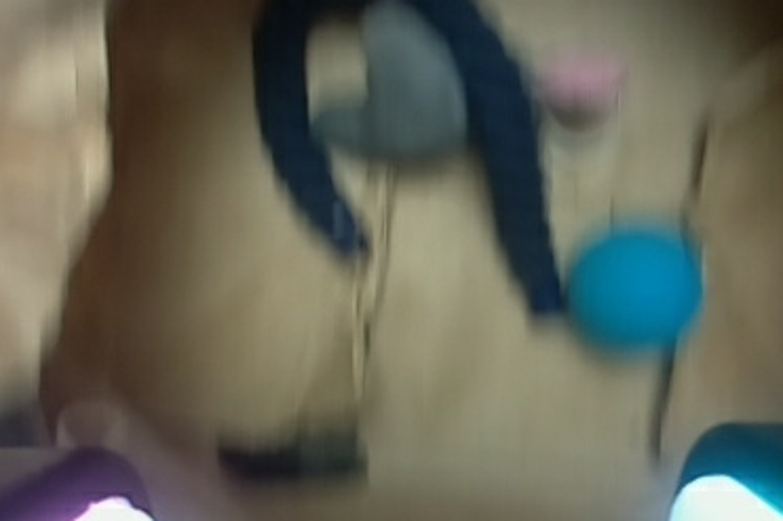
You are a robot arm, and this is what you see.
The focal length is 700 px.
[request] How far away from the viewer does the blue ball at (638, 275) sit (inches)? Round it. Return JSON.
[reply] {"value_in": 8}
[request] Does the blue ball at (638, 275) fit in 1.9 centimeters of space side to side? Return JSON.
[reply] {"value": false}
